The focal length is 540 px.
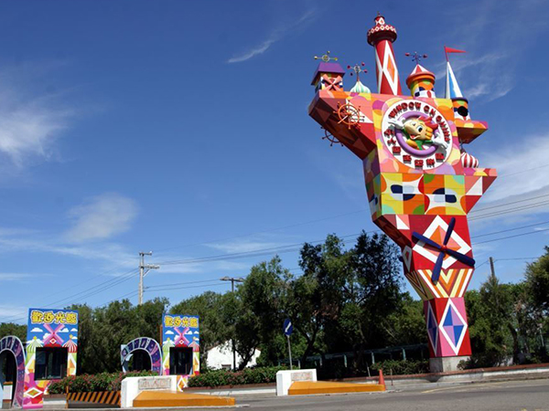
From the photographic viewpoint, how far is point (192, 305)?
63.4m

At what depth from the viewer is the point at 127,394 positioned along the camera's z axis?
2170cm

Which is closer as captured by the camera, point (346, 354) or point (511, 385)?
point (511, 385)

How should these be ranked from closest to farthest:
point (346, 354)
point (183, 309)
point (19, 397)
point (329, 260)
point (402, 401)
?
point (402, 401) < point (19, 397) < point (329, 260) < point (346, 354) < point (183, 309)

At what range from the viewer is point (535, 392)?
16453mm

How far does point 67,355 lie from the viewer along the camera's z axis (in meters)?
34.8

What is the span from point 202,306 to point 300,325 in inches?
878

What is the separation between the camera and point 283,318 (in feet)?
143

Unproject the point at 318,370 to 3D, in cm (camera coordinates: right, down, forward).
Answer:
(353, 1315, 4319)

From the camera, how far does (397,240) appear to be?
1330 inches

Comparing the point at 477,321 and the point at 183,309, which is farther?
the point at 183,309

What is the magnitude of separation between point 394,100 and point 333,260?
12050 millimetres

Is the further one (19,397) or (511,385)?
(19,397)

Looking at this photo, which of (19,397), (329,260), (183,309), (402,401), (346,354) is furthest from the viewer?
(183,309)

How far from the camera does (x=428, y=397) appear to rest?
17.2 metres

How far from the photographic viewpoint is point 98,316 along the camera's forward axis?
6253cm

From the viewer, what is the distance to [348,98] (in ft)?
112

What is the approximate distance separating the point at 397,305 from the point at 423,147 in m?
12.1

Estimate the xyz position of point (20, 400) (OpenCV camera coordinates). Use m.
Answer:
(-14.88, 11.45, 31.78)

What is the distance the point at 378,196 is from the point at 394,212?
1409 millimetres

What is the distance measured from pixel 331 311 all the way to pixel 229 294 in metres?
19.5

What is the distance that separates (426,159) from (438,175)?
1.28m

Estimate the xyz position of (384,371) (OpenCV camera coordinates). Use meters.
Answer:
(7.52, 11.32, 36.97)
